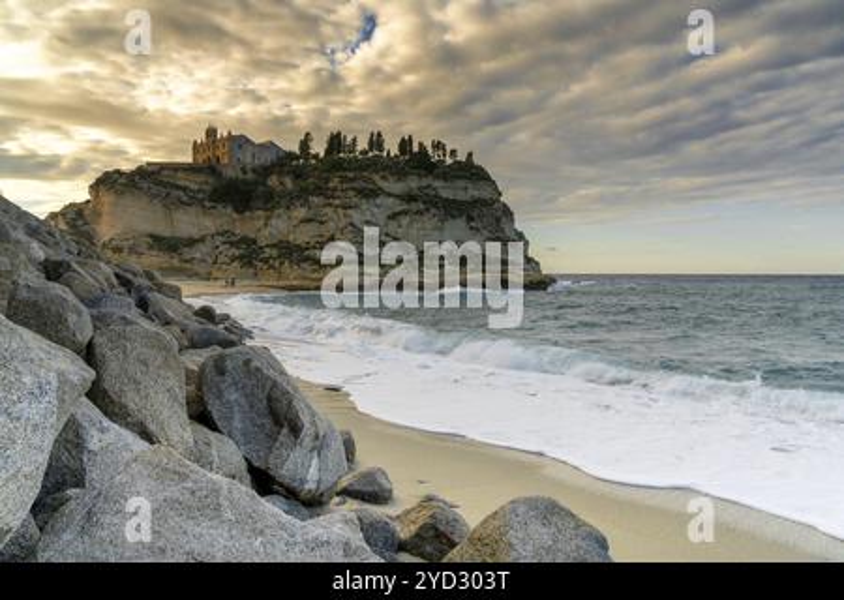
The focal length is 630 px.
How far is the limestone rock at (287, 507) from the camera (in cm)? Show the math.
Endpoints: (264, 496), (310, 516)
Actual size ≈ 39.6 cm
Size in the image = sqrt((310 - 264)^2 + (516 - 496)^2) = 50 px
Distance from the camera = focal length * actual size / size in the image = 630 * 39.6 / 50 = 499.0 cm
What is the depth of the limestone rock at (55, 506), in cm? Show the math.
Endpoints: (39, 529), (83, 488)
Actual size ≈ 29.9 cm
Size in the image = sqrt((83 - 39)^2 + (529 - 488)^2) = 60 px
Distance from the camera = focal length * actual size / size in the image = 630 * 29.9 / 60 = 313.9 cm
